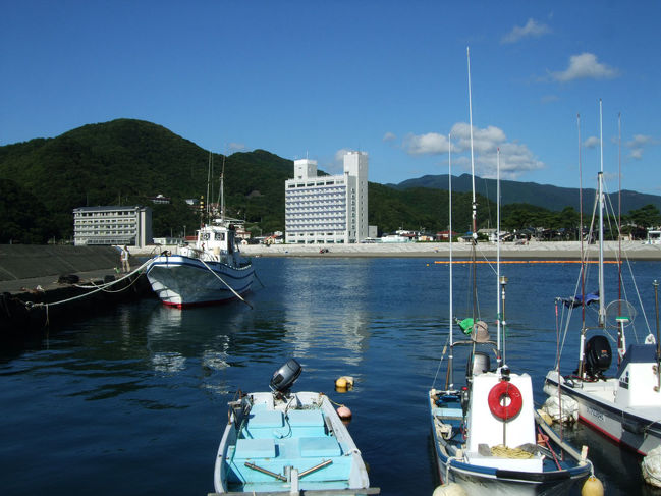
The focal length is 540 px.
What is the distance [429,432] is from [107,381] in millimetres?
10482

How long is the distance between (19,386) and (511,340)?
63.1 feet

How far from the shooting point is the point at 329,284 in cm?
5878

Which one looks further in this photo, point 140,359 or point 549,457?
point 140,359

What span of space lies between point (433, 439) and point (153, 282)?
96.4 feet

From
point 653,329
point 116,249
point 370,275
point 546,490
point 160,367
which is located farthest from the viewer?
point 370,275

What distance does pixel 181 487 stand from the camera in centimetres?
988

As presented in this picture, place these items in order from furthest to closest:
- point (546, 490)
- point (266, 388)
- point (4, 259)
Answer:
1. point (4, 259)
2. point (266, 388)
3. point (546, 490)

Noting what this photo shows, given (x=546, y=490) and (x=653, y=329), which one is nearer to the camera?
(x=546, y=490)

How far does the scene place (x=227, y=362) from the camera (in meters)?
20.4

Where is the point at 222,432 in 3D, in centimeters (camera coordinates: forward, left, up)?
(1262, 253, -432)

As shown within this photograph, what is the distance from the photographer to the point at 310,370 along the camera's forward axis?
1905cm

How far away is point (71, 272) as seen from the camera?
1673 inches

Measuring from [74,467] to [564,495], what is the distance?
354 inches

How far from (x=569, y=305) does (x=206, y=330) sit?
18350mm

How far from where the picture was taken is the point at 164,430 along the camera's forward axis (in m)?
12.8

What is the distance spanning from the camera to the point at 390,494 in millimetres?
9756

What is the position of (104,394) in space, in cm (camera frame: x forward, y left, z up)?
(1566, 657, -426)

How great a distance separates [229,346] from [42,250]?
2652 centimetres

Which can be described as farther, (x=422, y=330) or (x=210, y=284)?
(x=210, y=284)

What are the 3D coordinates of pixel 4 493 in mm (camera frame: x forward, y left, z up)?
(9481, 5732, -4319)

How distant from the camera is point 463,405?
10731 millimetres

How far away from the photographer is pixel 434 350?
22214 mm
